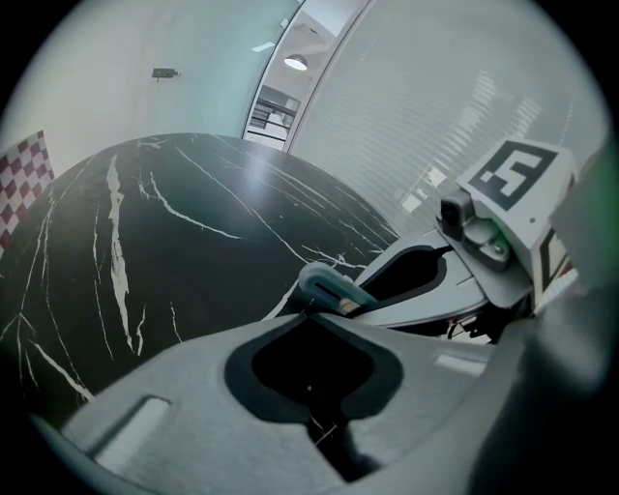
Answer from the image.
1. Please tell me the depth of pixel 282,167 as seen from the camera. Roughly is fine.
~37 centimetres
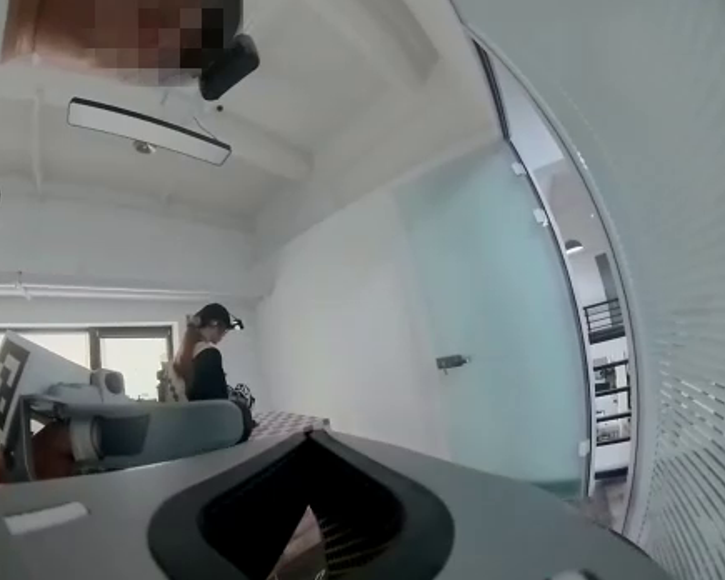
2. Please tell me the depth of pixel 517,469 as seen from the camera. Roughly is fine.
~135 centimetres
